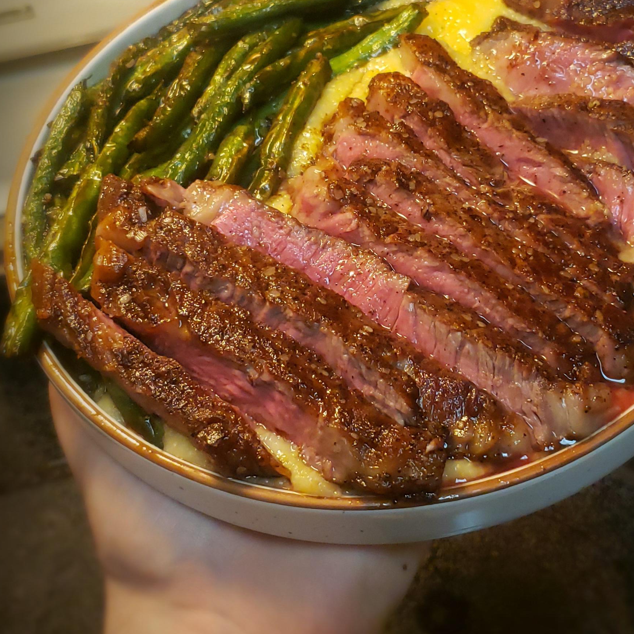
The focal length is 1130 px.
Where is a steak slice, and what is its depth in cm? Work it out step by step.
Position in the image: (405, 312)
Endpoints: (154, 180), (599, 422)
Span in pixels = sqrt((599 - 154)**2 + (422 - 180)**2) = 507 px
Physical span ~ 14.9 cm
Distance = focal length * physical span / span in pixels = 1130 * 14.9 / 507 = 33.2 cm
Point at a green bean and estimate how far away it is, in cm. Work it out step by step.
Position in the image: (71, 226)
Endpoints: (4, 355), (151, 96)
Span in pixels = sqrt((151 - 4)**2 + (355 - 96)**2) = 298 px
Physical span ~ 9.5 cm
Distance = focal length * physical span / span in pixels = 1130 * 9.5 / 298 = 36.0 cm
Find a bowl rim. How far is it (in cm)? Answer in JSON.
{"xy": [351, 499], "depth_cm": 29.2}
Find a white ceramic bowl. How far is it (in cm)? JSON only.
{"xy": [369, 509], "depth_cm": 28.9}
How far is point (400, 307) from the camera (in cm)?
33.5
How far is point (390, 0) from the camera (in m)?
0.439
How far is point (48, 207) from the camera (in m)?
0.368
